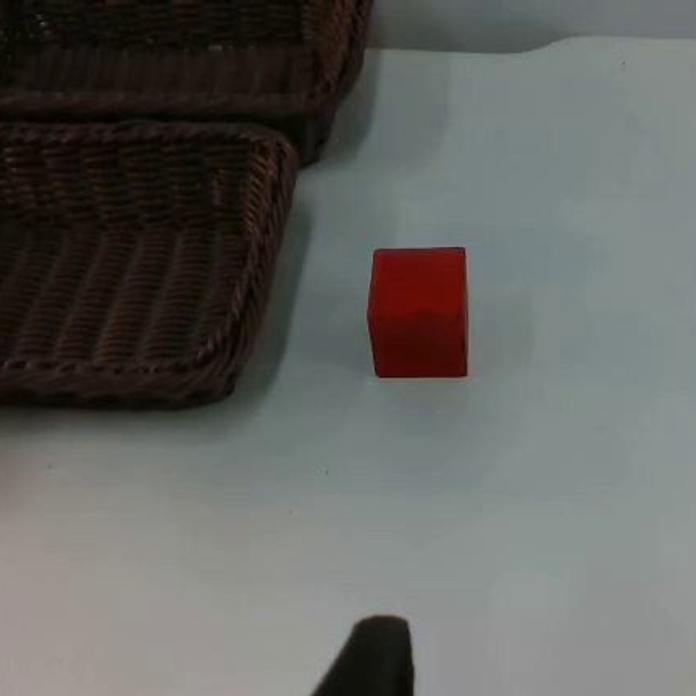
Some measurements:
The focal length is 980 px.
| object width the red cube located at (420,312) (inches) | 1.9 |
